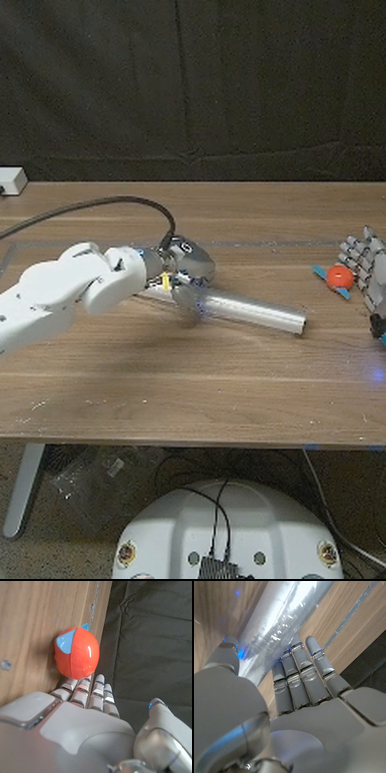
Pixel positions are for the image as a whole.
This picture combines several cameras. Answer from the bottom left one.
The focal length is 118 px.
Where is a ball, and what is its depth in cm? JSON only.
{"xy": [77, 652], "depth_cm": 11.4}
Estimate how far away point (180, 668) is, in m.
0.561
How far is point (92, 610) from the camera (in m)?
0.279
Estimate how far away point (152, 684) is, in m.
0.561
